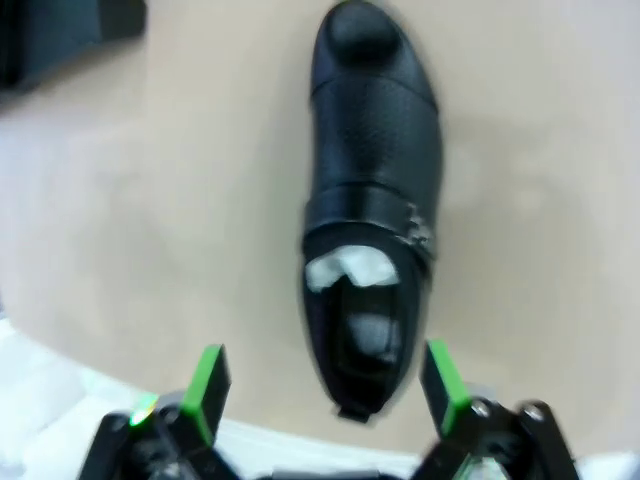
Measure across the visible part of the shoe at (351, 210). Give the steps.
Real span ≈ 7.8 cm
Edge pixels: (305, 208), (436, 215)
Apparent span = √((436 − 305)² + (215 − 208)²) = 131 px
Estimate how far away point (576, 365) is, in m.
0.246
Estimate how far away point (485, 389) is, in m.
0.274
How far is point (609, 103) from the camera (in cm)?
19.4
